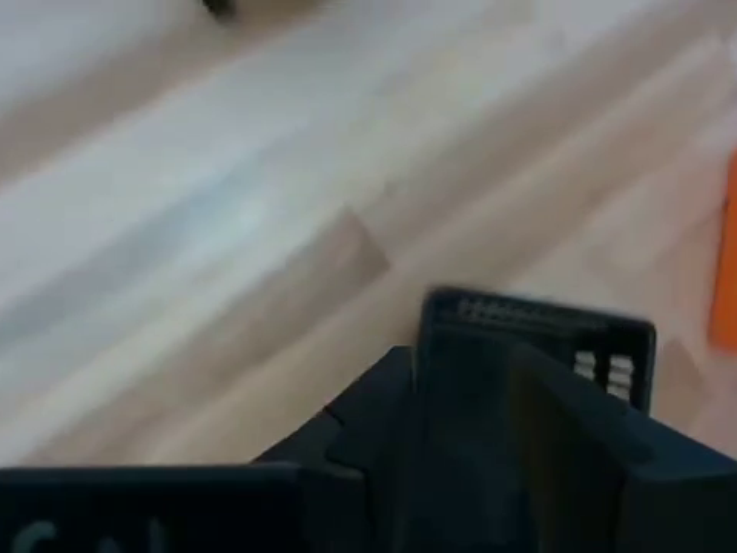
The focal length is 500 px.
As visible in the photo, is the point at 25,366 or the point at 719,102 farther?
the point at 719,102

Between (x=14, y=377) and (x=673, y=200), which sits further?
(x=673, y=200)

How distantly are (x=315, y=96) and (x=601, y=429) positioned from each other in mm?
232

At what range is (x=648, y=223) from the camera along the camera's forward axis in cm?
28.2

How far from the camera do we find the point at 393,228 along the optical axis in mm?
259

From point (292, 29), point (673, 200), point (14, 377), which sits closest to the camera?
point (14, 377)

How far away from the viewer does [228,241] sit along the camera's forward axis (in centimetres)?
24.6

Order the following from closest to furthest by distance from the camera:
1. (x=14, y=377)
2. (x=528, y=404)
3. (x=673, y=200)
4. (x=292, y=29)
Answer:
1. (x=528, y=404)
2. (x=14, y=377)
3. (x=292, y=29)
4. (x=673, y=200)

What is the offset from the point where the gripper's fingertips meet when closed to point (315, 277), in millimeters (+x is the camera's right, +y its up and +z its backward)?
(-46, 20, -143)

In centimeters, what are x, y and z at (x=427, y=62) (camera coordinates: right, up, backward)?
(3.3, 11.6, -26.9)

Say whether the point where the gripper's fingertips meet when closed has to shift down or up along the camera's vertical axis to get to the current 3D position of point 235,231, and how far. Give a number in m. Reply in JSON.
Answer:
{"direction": "up", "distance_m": 0.042}

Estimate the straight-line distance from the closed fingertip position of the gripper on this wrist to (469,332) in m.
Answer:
0.148

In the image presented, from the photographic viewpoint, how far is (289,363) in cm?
24.6

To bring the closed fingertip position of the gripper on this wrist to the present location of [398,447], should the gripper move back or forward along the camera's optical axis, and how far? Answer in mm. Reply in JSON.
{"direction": "back", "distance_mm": 32}

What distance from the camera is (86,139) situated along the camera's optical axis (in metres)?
0.241

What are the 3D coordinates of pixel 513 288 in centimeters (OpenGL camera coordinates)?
(8.0, -0.6, -26.6)

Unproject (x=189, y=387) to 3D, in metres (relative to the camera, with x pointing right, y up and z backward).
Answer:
(-0.083, -0.052, -0.239)

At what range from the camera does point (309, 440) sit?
0.065 metres

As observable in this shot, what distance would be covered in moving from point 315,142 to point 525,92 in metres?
0.123

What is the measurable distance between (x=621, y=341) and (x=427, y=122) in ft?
0.491

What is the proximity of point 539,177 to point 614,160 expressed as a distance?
0.051m

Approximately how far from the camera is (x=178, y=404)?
237 mm

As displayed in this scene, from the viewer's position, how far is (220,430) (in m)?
0.239

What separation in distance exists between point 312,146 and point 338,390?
12.3 centimetres

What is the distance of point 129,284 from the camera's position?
238 millimetres

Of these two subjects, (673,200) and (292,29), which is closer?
(292,29)

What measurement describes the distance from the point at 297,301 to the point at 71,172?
0.117 metres
